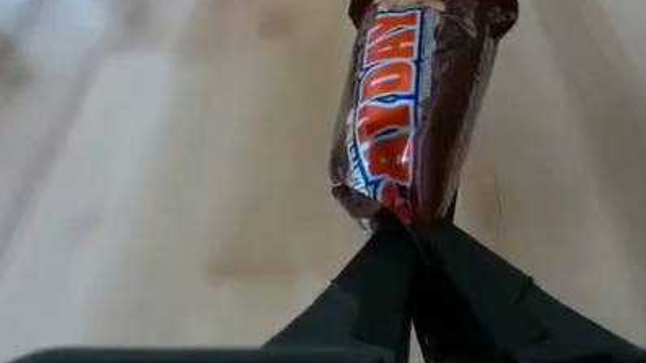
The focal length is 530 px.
Work out how far the spot at (186,20) is from the camera's viewpoint. Report lengths in centimeters.
Answer:
28.7cm
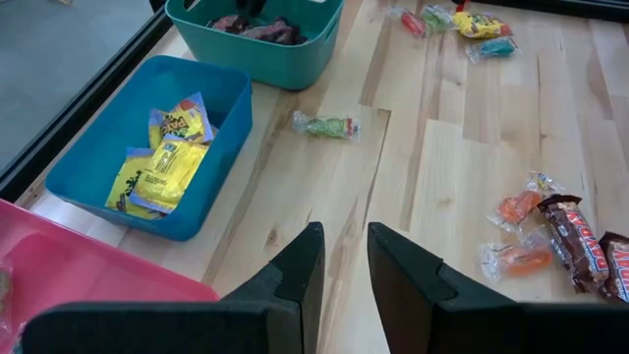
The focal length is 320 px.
Work out how far the spot at (316,89) is from the camera's viewpoint. Report lengths in centimeters.
Answer:
41.5cm
